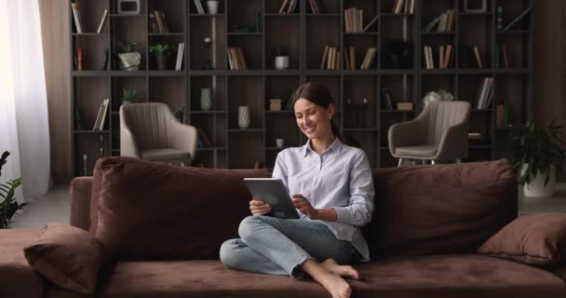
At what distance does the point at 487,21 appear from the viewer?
336 inches

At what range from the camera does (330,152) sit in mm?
3303

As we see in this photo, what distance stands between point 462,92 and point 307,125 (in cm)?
571

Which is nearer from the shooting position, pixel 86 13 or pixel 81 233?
pixel 81 233

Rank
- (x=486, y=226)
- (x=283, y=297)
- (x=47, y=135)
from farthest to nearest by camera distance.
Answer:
(x=47, y=135) → (x=486, y=226) → (x=283, y=297)

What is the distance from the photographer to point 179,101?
8.55 meters

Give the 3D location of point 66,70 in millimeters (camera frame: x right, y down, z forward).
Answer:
(-2222, -807, 8312)

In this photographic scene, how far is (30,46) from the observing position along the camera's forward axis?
768cm

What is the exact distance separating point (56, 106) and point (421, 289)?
6.31m

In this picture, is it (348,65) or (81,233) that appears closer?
(81,233)

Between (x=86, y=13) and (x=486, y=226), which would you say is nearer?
(x=486, y=226)

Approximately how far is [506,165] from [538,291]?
701mm

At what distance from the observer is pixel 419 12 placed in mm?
8180

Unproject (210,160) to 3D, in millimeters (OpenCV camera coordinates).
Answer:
(-764, 123, 8578)

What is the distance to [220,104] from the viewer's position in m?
8.59

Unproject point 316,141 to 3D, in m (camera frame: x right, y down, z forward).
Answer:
(0.14, -0.03, 3.32)

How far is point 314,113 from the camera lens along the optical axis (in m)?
3.26

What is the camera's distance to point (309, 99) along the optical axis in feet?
10.6

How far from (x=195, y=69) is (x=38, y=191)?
203 centimetres

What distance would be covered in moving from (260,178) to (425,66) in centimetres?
559

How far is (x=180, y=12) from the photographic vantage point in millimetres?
8398

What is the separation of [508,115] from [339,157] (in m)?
5.75

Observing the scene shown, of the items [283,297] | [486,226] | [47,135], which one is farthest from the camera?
[47,135]
